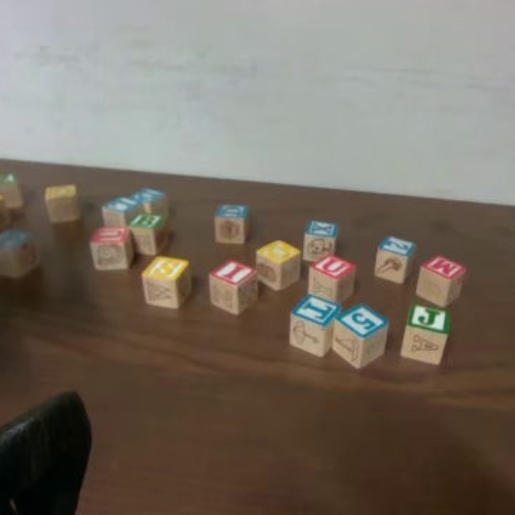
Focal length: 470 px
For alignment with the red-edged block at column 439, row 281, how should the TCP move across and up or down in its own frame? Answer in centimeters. 11.0 cm right, 11.6 cm down
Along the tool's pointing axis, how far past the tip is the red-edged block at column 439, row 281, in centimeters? 28.6 cm
